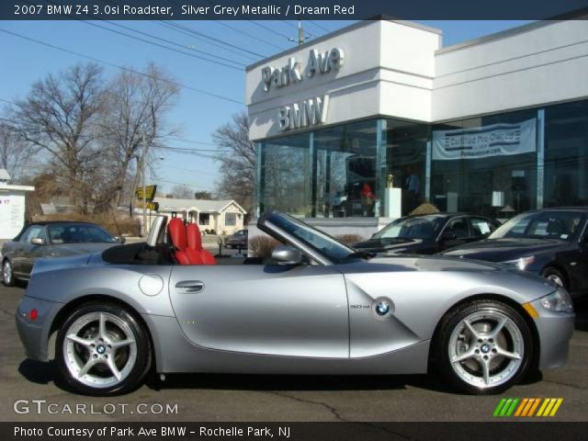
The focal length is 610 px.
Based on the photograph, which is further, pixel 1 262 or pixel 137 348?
pixel 1 262

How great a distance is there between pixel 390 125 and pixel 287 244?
44.8 ft

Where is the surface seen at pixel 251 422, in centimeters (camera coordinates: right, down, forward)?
(-28, 130, 393)

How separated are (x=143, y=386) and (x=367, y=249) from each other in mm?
6442

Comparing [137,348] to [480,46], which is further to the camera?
[480,46]

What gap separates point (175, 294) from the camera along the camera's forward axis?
14.5ft

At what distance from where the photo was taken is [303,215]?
20531 millimetres

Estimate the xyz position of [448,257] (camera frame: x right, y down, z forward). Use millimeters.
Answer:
(1308, 314, 5129)

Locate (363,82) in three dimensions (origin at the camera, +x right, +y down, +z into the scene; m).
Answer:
(2.02, -4.02, 17.64)

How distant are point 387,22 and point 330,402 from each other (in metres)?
14.7

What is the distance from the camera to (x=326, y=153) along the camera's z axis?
19.8 m

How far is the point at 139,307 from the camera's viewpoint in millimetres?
4426

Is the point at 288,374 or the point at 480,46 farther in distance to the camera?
the point at 480,46

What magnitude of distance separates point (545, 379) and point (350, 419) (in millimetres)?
1836

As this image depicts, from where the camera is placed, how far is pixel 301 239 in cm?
470

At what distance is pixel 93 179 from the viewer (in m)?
55.6

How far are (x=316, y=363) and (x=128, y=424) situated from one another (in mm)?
1321

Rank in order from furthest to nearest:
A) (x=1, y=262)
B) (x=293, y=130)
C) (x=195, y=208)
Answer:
1. (x=195, y=208)
2. (x=293, y=130)
3. (x=1, y=262)

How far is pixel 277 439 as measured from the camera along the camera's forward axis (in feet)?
12.0

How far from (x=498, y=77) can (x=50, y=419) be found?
15061 millimetres

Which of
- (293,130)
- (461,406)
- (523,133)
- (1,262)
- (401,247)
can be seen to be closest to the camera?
(461,406)

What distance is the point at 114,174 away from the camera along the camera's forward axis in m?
56.7

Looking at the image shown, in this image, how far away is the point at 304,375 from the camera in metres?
4.57
